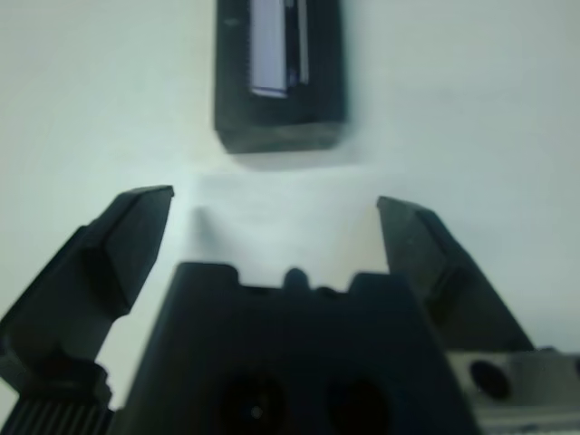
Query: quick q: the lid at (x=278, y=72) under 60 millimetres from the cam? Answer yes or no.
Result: no
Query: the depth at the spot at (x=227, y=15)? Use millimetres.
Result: about 128 millimetres
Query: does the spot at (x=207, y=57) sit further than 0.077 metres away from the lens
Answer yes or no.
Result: yes
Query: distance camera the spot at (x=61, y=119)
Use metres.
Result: about 0.157 metres
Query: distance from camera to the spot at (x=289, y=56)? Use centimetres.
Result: about 12.2 centimetres
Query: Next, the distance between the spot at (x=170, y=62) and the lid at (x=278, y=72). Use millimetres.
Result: about 75 millimetres
